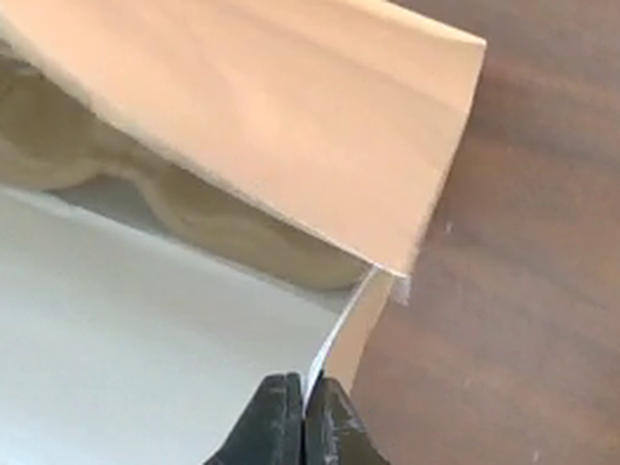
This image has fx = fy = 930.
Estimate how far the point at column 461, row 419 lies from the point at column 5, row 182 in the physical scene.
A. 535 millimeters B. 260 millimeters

B.

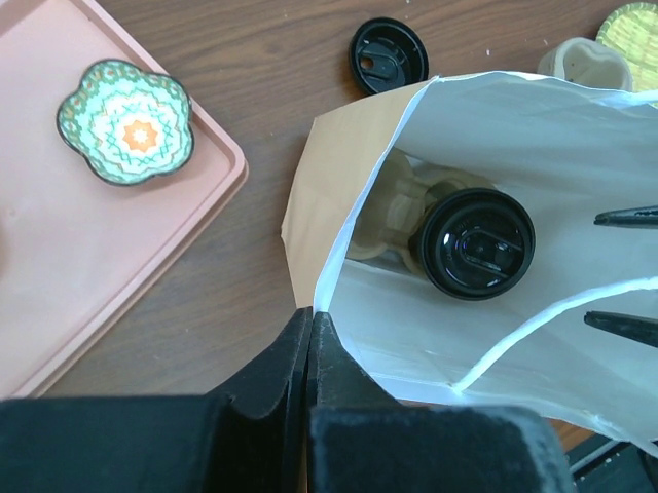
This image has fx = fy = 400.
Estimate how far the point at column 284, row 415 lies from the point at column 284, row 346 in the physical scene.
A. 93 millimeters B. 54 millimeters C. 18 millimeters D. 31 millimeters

D.

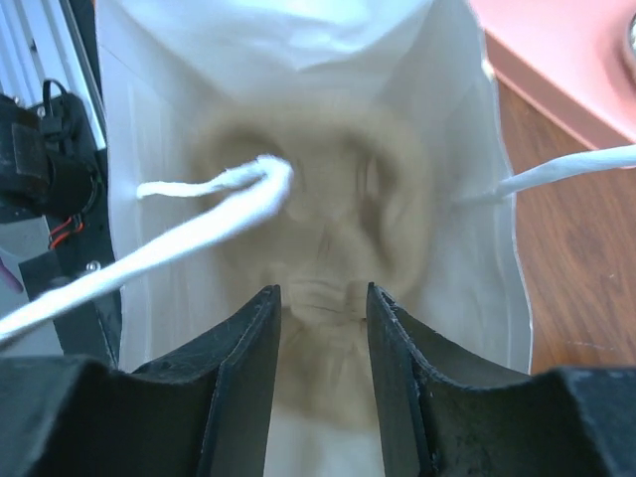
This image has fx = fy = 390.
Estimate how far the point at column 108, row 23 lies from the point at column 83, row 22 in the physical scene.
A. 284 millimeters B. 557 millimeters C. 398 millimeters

C.

